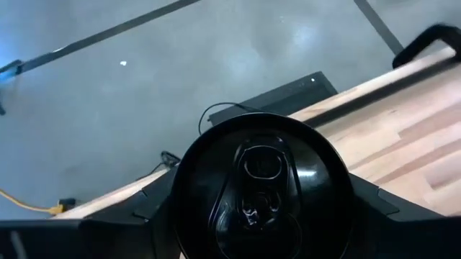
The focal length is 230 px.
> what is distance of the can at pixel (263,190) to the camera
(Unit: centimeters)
Around 7.2 centimetres.
